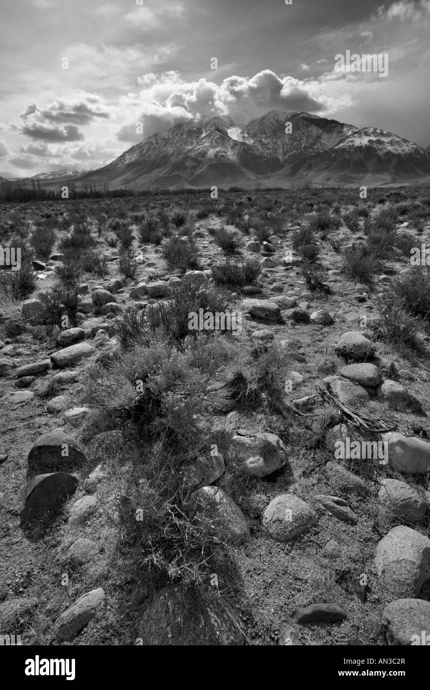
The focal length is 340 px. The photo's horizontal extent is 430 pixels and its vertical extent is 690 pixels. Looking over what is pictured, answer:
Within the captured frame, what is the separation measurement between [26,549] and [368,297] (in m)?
5.78

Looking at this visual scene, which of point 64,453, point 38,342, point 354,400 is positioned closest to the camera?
point 64,453

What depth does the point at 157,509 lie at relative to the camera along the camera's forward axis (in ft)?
6.67

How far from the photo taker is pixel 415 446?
2555 millimetres

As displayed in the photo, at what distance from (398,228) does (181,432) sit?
1187 centimetres

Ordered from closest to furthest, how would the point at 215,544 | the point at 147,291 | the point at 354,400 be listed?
the point at 215,544, the point at 354,400, the point at 147,291

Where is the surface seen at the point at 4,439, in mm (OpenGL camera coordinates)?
(-1822, -814, -2951)

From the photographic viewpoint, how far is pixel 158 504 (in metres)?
2.07

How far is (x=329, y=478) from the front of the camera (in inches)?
98.3

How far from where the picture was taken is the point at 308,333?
470 cm

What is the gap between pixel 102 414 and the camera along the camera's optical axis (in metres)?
2.96

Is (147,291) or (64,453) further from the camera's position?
(147,291)

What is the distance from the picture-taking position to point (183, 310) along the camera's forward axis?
169 inches

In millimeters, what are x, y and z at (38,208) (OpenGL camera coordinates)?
(-12384, 9575, -23953)

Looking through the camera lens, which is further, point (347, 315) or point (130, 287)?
point (130, 287)

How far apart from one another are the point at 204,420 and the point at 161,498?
0.98 metres

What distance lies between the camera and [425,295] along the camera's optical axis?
15.9 feet

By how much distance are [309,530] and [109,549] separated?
1.24 m

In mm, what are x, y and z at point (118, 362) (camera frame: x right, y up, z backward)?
(-890, -163, -3150)

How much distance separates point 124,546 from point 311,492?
1289 millimetres

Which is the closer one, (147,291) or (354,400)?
(354,400)

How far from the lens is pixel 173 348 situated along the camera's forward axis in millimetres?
3416

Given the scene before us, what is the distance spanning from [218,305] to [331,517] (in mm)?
3269
